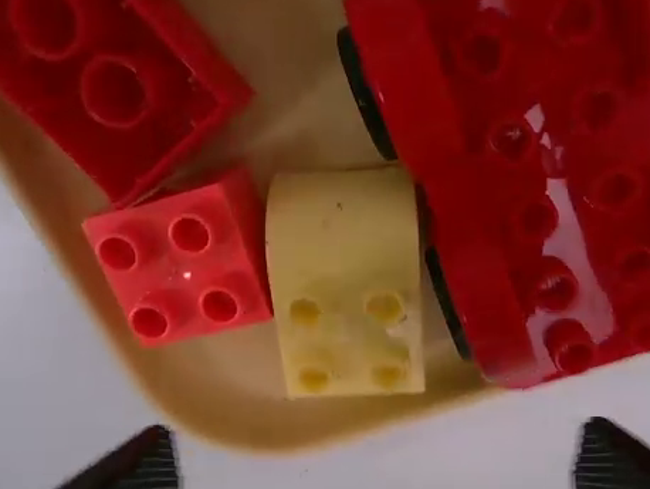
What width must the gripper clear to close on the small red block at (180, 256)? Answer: around 36 millimeters
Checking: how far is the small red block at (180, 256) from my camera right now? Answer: around 122 millimeters
